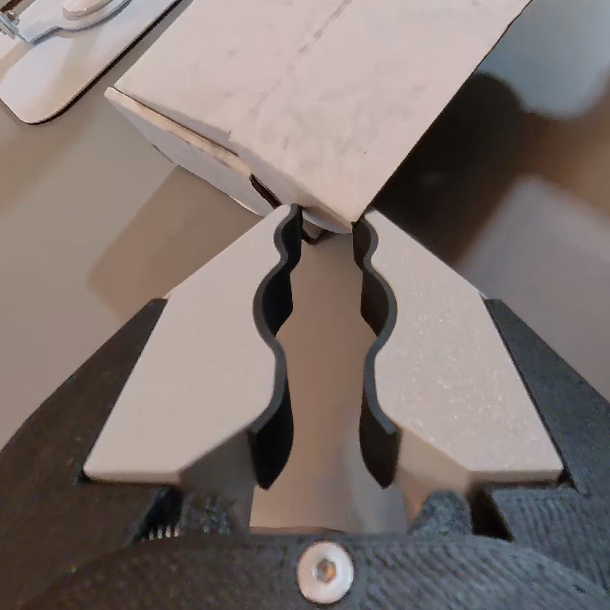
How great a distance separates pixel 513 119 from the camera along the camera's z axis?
0.181 m

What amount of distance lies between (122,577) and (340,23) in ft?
0.515

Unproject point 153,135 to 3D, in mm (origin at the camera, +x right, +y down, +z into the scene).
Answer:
(-65, -76, 200)

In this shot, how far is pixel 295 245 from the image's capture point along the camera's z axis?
0.404 ft

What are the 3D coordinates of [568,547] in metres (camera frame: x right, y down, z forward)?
(0.032, 0.029, 0.058)

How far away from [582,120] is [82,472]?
0.198m

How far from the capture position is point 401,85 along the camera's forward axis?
0.423ft

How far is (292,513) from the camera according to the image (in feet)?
0.538

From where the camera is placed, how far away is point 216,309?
0.310 ft

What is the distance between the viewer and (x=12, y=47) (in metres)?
0.376

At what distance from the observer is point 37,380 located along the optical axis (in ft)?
0.761

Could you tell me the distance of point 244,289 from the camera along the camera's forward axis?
0.099 metres

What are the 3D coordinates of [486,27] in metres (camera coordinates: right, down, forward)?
(0.054, -0.083, 0.126)

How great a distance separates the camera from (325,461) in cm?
16.5

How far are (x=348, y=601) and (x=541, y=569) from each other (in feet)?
0.069
